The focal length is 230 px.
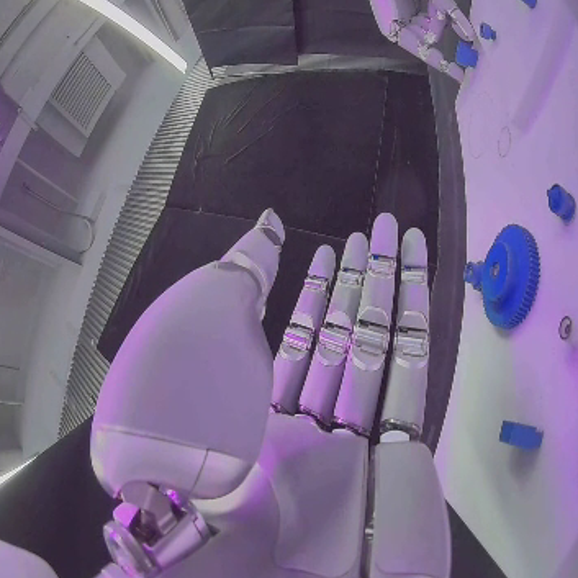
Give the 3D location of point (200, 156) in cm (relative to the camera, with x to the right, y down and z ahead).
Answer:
(-44.8, -56.2, 101.5)

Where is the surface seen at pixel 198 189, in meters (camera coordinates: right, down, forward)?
(-0.425, -0.389, 0.961)

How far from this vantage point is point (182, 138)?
111.0 cm

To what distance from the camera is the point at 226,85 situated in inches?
43.55

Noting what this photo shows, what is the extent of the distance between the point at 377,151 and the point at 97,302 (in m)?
1.604

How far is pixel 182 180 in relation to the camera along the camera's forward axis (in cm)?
101.4

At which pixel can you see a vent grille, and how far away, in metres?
(82, 89), 0.913 metres

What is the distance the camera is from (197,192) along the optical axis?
96.0 cm

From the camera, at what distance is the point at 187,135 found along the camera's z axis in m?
1.100

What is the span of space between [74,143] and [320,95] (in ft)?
5.892

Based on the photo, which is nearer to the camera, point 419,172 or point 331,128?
point 419,172

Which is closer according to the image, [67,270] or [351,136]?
[351,136]

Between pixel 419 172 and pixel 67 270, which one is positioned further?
pixel 67 270

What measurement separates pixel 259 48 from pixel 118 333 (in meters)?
1.448

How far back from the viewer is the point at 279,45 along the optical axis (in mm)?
897

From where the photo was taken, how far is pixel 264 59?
0.985 meters

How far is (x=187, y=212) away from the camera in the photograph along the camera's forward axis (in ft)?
3.109

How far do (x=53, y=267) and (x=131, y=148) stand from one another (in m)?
0.955
